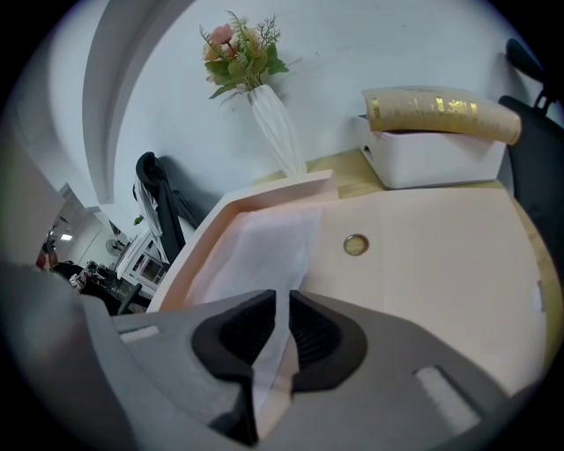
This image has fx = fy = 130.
which one closer to camera, the small round brass stud at 356,245 or the spot at 354,326?
[A] the small round brass stud at 356,245
[B] the spot at 354,326
B
which one closer to camera, the spot at 337,155 or the spot at 354,288?
[A] the spot at 337,155
[B] the spot at 354,288
B
which one closer to camera, the spot at 227,188 or the spot at 295,240?
[A] the spot at 295,240
[B] the spot at 227,188
A
